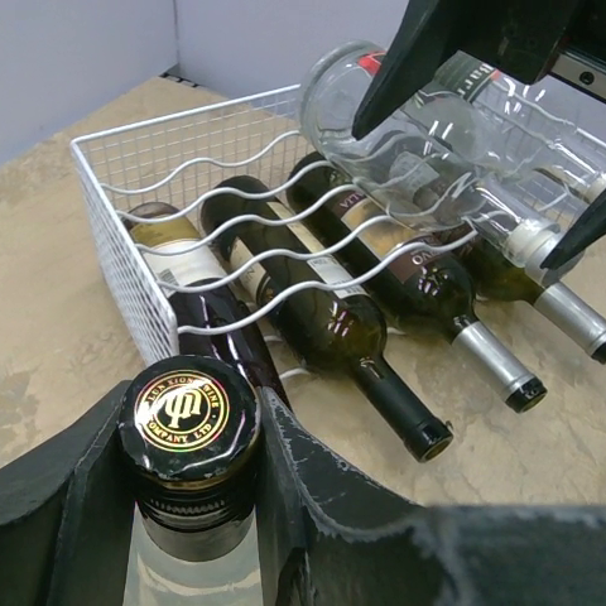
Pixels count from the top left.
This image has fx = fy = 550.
[request] Depth comparison between the black cap at x=190, y=409 and the wine bottle at x=212, y=308: which is farther?
[reply] It would be the wine bottle.
[request] Looking at the black cap at x=190, y=409, how wide is it, in centimeters?
[reply] Just about 2.4 centimeters.
[request] Between the wine bottle at x=212, y=308 and the black cap at x=190, y=409, how far is it, in centimeters?
[reply] ~28.9 centimeters
